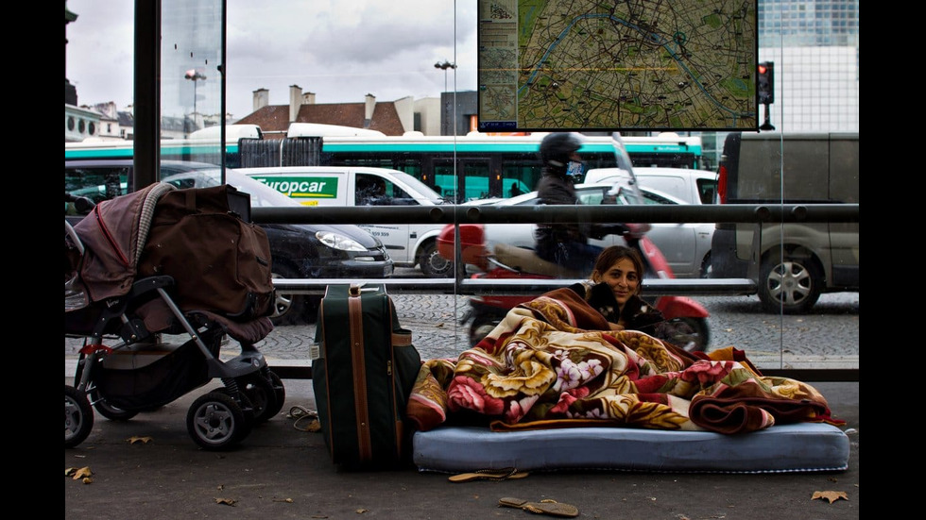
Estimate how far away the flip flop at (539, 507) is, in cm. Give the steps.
Edges: (498, 501), (579, 512)
Actual size ≈ 32.4 cm
Size in the image = √((579 − 498)² + (512 − 501)²) = 82 px
Focal length ≈ 990 px
Distance = focal length × actual size / size in the image = 990 × 32.4 / 82 = 391.2 cm
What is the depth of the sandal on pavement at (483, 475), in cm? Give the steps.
Edges: (447, 478), (529, 472)
Actual size ≈ 36.3 cm
Size in the image = √((529 − 447)² + (478 − 472)²) = 82 px
Distance = focal length × actual size / size in the image = 990 × 36.3 / 82 = 438.3 cm
